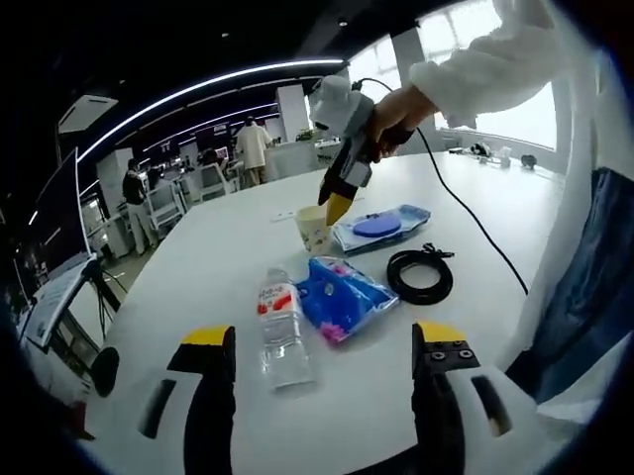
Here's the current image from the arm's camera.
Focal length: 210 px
Where in the image can you see a blue tissue pack?

(341,297)

Is point (373,61) in front of point (469,320), as seen from the camera?

No

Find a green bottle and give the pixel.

No green bottle in this image

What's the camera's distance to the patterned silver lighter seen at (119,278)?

Patterned silver lighter not visible

